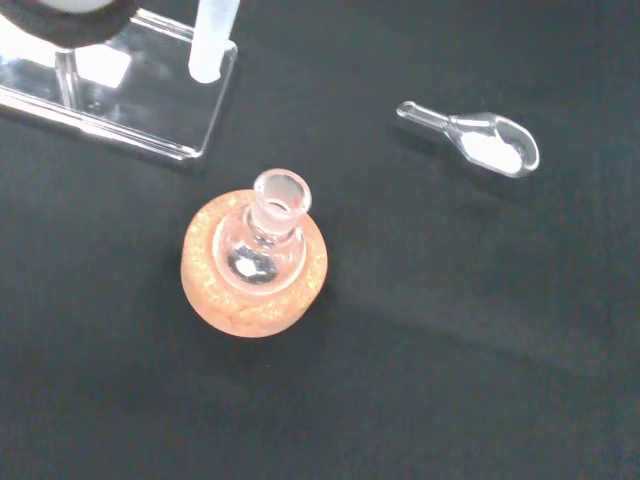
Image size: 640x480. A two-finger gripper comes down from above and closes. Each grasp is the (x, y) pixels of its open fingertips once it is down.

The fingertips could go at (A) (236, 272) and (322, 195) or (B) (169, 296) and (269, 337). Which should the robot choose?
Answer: A

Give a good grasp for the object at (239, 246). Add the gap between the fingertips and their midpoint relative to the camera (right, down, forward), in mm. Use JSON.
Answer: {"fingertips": [[181, 202], [348, 245]], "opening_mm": 86, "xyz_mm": [-27, -8, 303]}

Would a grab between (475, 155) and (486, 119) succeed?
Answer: Yes

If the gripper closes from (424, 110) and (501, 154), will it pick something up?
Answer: No

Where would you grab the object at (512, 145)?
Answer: [[468, 164], [480, 108]]

